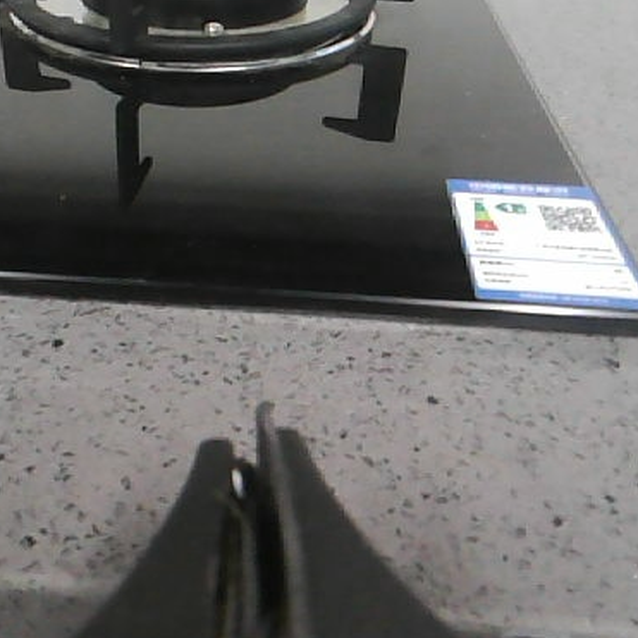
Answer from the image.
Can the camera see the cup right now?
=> No
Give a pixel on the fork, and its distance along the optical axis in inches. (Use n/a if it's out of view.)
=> n/a
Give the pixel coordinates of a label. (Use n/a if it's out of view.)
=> (x=544, y=238)
